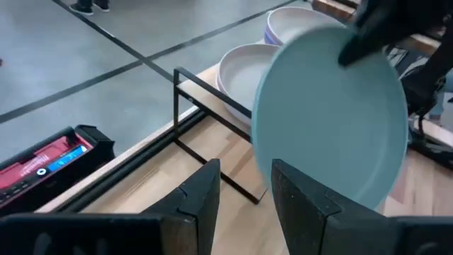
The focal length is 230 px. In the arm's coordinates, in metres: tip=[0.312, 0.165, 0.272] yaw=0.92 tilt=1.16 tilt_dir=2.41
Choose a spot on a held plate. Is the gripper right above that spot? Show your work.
Held plate: at (333, 121)
Spot straight below the gripper: below the picture
Offset right in the picture: about 0.110 m
Offset up in the picture: about 0.111 m
Picture right, in the arm's axes = (cos(yaw), sin(yaw)) = (cos(0.92), sin(0.92)) = (0.606, 0.796)
Picture up, in the arm's axes = (-sin(yaw), cos(yaw)) = (-0.796, 0.606)
Move = offset right * picture right + offset up * picture up = 0.110 * (0.606, 0.796) + 0.111 * (-0.796, 0.606) = (-0.022, 0.155) m
New position = tip + move = (0.312, 0.165) + (-0.022, 0.155) = (0.290, 0.320) m
Length of the move = sqrt((-0.022)^2 + 0.155^2) = 0.157 m
Lined up (within 0.02 m)? 0.157 >= 0.02, so no
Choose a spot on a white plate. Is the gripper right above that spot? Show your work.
White plate: at (243, 69)
Spot straight below the gripper: below the picture
Offset right in the picture: about 0.036 m
Offset up in the picture: about 0.295 m
Picture right, in the arm's axes = (cos(yaw), sin(yaw)) = (cos(0.92), sin(0.92)) = (0.606, 0.796)
Picture up, in the arm's axes = (-sin(yaw), cos(yaw)) = (-0.796, 0.606)
Move = offset right * picture right + offset up * picture up = 0.036 * (0.606, 0.796) + 0.295 * (-0.796, 0.606) = (-0.213, 0.207) m
New position = tip + move = (0.312, 0.165) + (-0.213, 0.207) = (0.099, 0.372) m
Length of the move = sqrt((-0.213)^2 + 0.207^2) = 0.297 m
Lined up (within 0.02 m)? 0.297 >= 0.02, so no
